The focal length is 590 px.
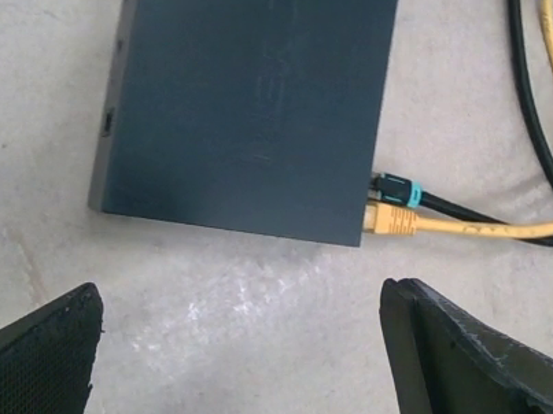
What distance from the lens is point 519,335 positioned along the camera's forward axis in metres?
0.315

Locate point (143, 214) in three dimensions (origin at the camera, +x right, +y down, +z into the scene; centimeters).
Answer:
(-4.2, 0.2, 18.9)

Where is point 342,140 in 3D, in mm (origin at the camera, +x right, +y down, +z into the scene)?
(25, -25, 222)

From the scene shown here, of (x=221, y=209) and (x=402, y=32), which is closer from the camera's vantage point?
(x=221, y=209)

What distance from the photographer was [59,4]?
195 mm

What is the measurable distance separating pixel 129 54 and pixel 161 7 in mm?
19

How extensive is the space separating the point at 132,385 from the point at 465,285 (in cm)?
16.8

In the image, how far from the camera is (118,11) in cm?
20.4

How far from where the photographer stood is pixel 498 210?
30.1cm

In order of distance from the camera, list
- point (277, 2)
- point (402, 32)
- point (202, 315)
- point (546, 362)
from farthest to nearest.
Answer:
point (402, 32) > point (202, 315) > point (277, 2) > point (546, 362)

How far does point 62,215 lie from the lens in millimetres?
201

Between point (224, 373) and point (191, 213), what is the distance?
75 millimetres

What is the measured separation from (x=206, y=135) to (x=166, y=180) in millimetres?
20

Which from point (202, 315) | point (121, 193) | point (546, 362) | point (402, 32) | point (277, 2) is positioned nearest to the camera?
point (546, 362)

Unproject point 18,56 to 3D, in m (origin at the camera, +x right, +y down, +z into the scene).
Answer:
(-0.084, -0.049, 0.190)

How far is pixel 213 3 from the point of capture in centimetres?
19.4

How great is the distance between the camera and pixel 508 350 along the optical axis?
0.319ft

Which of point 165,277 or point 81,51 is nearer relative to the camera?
point 81,51

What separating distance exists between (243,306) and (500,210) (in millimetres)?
148

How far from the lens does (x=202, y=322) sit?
22.8 centimetres

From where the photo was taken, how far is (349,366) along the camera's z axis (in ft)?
0.862

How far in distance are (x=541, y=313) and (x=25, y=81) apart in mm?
281

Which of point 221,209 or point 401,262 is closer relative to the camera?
point 221,209
